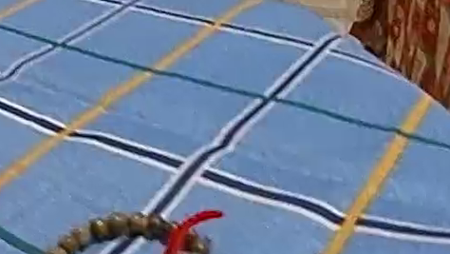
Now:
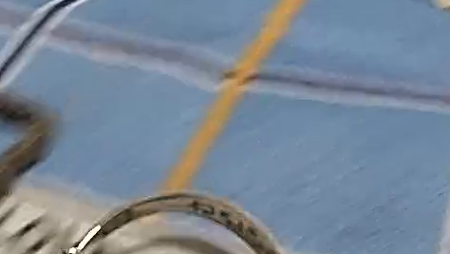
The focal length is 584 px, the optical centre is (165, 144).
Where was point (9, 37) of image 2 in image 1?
[167, 176]
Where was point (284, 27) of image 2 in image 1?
[382, 182]
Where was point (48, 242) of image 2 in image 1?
out of view
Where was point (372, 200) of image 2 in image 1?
out of view
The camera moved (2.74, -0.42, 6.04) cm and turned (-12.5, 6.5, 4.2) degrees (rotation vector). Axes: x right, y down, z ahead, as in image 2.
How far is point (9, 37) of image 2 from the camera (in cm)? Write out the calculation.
Match in image 1: (167, 176)
Lens distortion: too large to triangulate
Estimated depth ≈ 21.2 cm
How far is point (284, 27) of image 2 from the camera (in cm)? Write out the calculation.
Match in image 1: (382, 182)
Lens distortion: too large to triangulate
Estimated depth ≈ 20.4 cm
